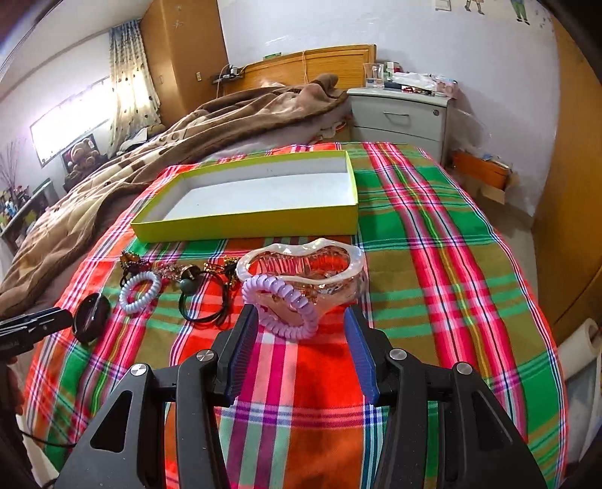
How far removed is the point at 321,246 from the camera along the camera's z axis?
0.535 ft

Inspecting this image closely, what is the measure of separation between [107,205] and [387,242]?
0.621 metres

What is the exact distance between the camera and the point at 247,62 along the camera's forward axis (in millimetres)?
1446

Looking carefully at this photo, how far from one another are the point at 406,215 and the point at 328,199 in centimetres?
9.2

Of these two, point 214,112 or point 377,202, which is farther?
point 214,112

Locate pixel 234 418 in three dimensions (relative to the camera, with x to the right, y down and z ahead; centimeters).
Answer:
(-3.9, 10.0, 10.9)

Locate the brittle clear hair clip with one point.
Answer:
(301, 271)

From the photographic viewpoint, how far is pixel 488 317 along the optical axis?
129 millimetres

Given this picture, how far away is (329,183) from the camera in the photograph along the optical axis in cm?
29.5

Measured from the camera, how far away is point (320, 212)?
8.14 inches

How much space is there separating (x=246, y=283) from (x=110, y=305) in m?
0.190

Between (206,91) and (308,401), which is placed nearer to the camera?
(308,401)

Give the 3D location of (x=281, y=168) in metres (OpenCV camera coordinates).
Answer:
(-0.026, -0.126, 0.330)

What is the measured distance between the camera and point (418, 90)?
66.7 cm

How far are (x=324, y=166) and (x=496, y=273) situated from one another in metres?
0.260

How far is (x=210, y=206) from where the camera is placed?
294 mm

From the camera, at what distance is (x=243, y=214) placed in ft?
0.709

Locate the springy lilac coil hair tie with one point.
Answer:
(280, 307)

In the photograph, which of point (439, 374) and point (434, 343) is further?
point (434, 343)
